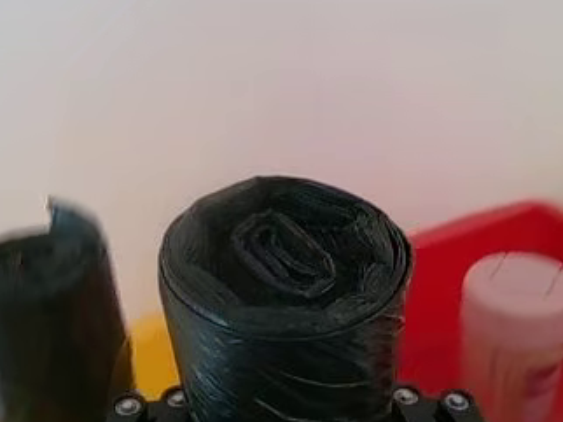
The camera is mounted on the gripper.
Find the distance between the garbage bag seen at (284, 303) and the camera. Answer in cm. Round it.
12 cm
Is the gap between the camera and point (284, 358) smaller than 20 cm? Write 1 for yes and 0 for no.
1
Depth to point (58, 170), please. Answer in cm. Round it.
33 cm
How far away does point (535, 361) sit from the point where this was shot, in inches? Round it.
11 in
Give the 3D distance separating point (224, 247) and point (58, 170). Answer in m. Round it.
0.23 m
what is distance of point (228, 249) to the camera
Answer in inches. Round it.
5 in
